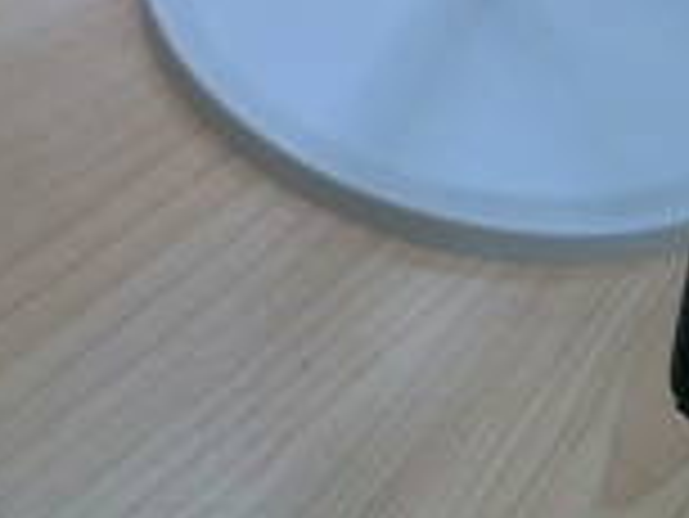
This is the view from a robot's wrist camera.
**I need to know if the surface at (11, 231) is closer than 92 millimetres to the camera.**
no

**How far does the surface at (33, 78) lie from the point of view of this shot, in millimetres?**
Depth: 257 millimetres.

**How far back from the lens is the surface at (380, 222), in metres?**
Depth: 0.248 metres.

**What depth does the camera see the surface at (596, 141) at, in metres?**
Its depth is about 0.273 metres.

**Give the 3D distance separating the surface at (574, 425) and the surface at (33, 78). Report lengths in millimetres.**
They're about 160 millimetres apart.

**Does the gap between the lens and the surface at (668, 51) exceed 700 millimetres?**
no

